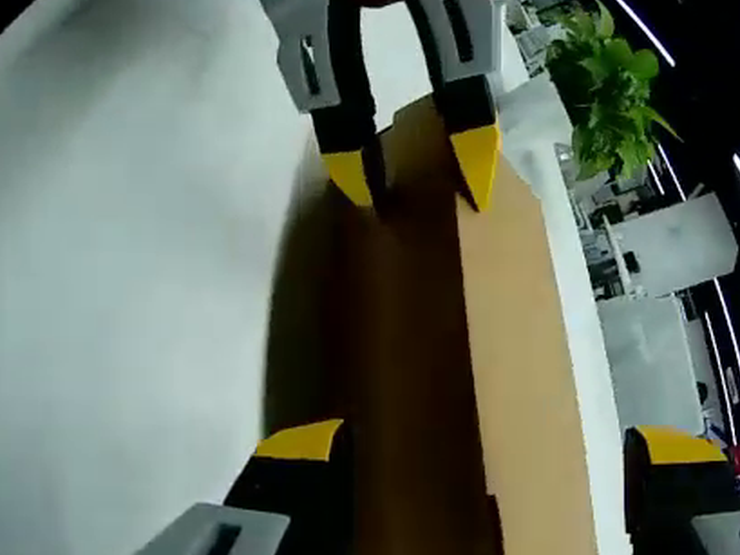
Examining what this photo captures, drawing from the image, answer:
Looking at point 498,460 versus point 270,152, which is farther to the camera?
point 270,152

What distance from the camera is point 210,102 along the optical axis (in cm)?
19.3

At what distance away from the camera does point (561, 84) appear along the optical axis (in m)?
0.581

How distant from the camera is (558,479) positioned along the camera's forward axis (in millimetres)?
161

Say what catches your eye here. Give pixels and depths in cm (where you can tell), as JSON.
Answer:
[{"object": "green potted plant", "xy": [617, 89], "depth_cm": 51.7}, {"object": "white table", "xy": [84, 270]}]

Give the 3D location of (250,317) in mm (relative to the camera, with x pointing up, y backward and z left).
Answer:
(-20, -185, 61)

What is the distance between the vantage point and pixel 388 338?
0.174m

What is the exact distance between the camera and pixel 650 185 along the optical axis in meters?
3.755

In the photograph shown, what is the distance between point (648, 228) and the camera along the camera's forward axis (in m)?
3.718

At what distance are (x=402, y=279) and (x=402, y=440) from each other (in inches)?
2.93

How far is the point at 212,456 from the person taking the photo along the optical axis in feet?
0.475

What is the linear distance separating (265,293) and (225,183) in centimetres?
6.2

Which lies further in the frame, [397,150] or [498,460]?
[397,150]

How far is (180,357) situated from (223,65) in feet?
0.564

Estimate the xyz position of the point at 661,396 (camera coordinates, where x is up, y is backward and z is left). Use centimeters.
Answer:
(-38.0, -84.4, -83.3)

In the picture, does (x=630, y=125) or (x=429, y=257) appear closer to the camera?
(x=429, y=257)

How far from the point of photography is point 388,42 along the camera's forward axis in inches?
15.33

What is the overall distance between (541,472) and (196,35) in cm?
31.3
